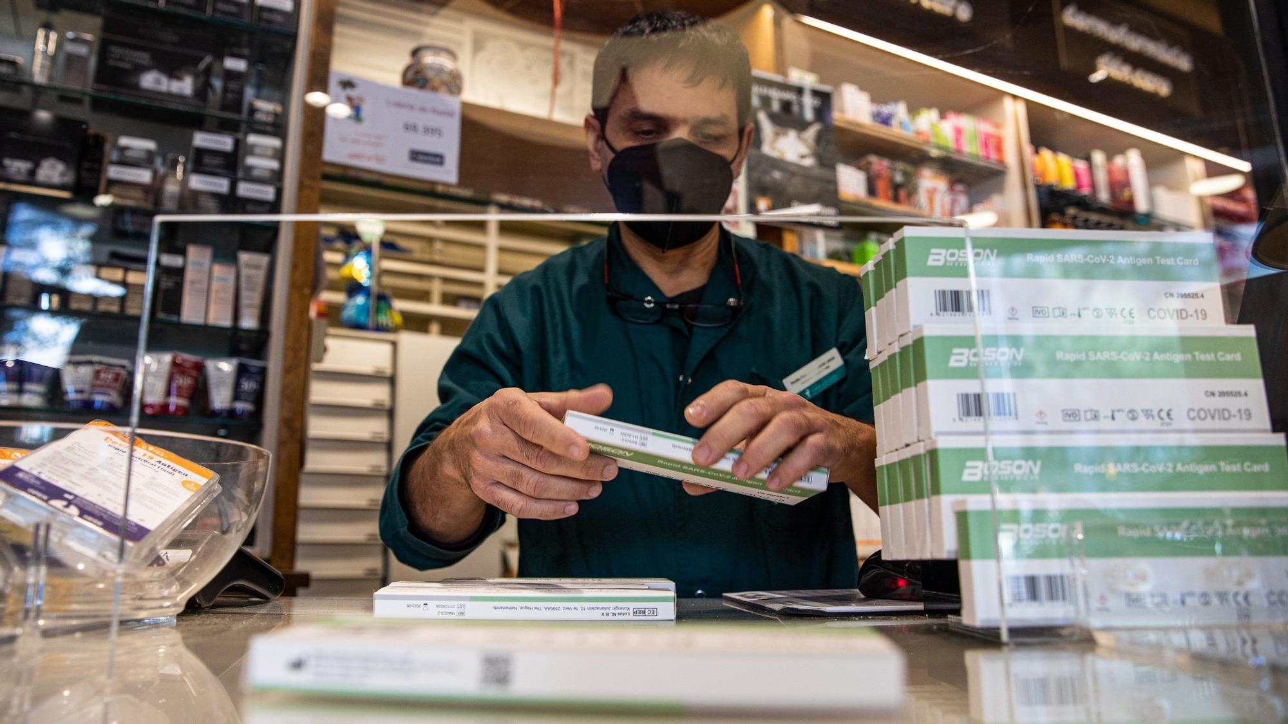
**is the cardboard test kit box at column 1069, row 383 nearer to camera compared to the man at column 653, row 363
Reply YES or NO.**
YES.

**Given the black face mask at column 668, row 188 and point column 1052, row 475, return the one closer to the camera.**
Point column 1052, row 475.

**Estimate how far the man at column 653, row 363 lies from the black face mask at column 668, row 188 in the physical scene. [millimeters]**
~194 mm.

**the depth at point column 454, row 5 in millimeters?**
~1446 mm.

**Tell me how far into the scene point column 664, row 553 sits, measured from the camera. [millimeters]**
~1067 mm.

